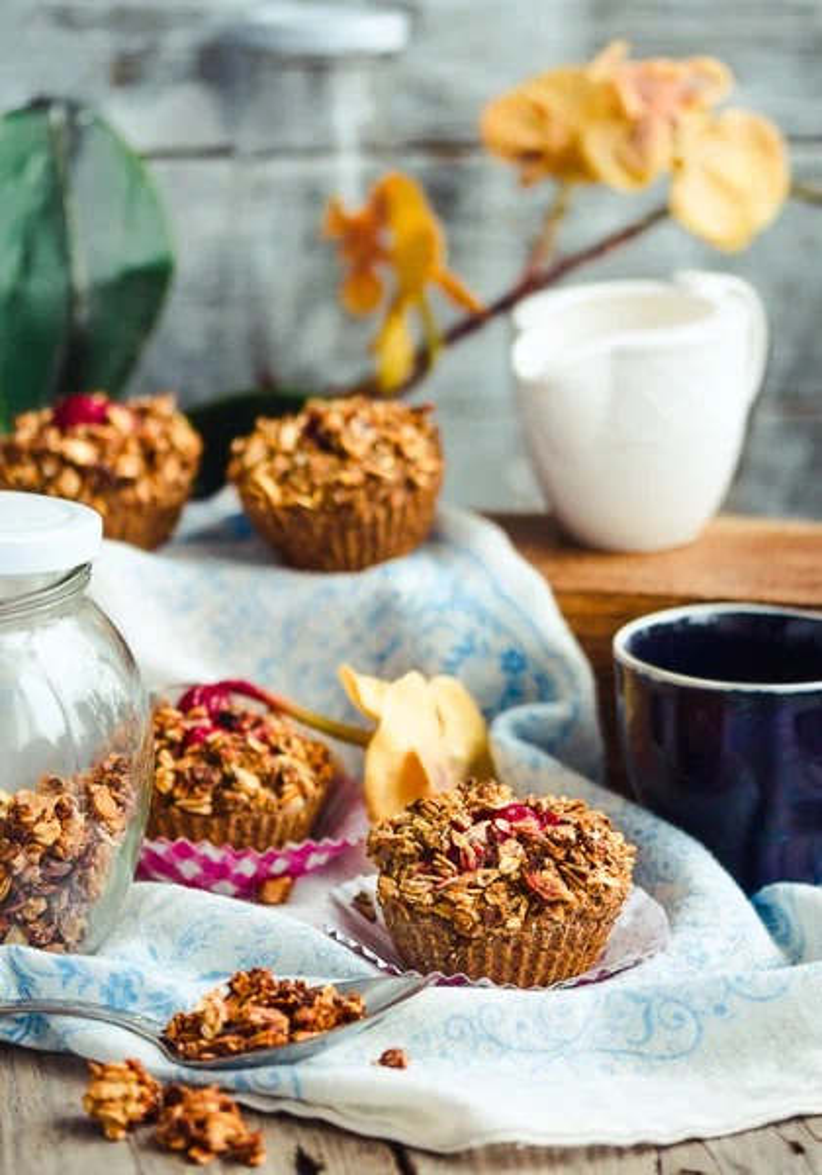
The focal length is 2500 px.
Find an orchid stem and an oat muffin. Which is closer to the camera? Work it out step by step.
Orchid stem: pixel (515, 294), depth ≈ 95.5 cm
Oat muffin: pixel (500, 884), depth ≈ 63.2 cm
Compare the depths: 63.2 < 95.5
Closer to the camera: oat muffin
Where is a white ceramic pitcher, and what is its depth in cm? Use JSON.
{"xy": [639, 402], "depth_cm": 79.3}
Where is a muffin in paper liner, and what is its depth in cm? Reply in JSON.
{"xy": [605, 964], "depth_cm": 66.1}
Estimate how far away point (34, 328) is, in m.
0.92
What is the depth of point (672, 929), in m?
0.67
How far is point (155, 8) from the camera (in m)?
0.95
